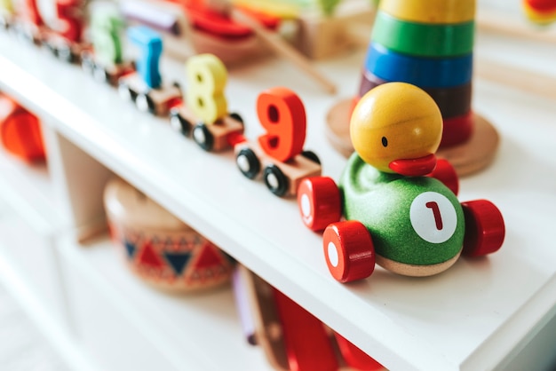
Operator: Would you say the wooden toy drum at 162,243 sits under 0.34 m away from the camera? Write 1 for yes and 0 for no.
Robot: 0
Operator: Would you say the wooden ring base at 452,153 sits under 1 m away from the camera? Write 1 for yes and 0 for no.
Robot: 1
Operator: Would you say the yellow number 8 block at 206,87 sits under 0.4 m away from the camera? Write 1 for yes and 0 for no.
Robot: 0
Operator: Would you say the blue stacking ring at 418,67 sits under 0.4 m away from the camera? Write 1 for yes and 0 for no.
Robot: 0
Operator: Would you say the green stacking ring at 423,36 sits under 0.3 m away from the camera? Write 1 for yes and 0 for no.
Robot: 0
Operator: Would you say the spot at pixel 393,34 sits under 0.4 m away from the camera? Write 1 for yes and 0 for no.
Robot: 0
